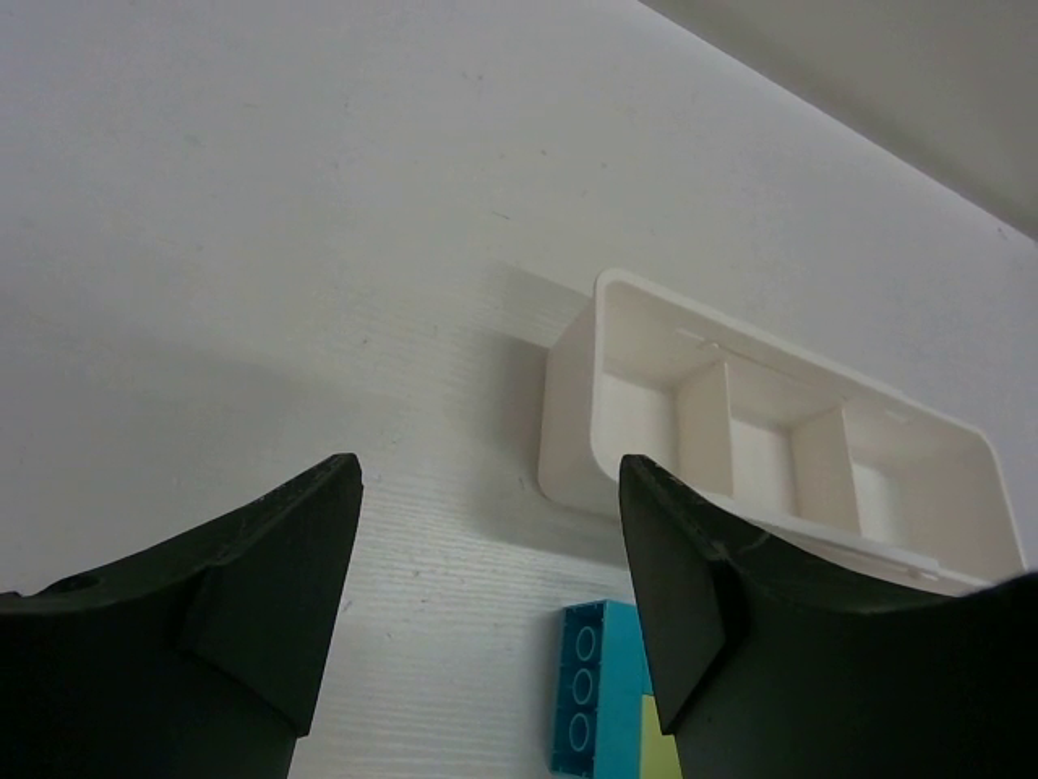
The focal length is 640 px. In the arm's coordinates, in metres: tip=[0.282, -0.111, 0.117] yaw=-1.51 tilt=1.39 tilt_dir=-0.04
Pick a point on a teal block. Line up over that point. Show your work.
Teal block: at (596, 682)
Spot straight below the gripper: (371, 566)
Offset right in the image ≈ 0.082 m
Offset up in the image ≈ -0.040 m
Image right, in the arm's axes = (cos(yaw), sin(yaw)) = (cos(-1.51), sin(-1.51)) = (0.061, -0.998)
Image up, in the arm's axes = (-sin(yaw), cos(yaw)) = (0.998, 0.061)
Move = offset right * image right + offset up * image up = 0.082 * (0.061, -0.998) + (-0.040) * (0.998, 0.061) = (-0.035, -0.084) m
New position = tip + move = (0.282, -0.111) + (-0.035, -0.084) = (0.247, -0.195) m
Distance to move = sqrt((-0.035)^2 + (-0.084)^2) = 0.091 m
Lined up before the move (within 0.02 m)? 0.091 >= 0.02, so no
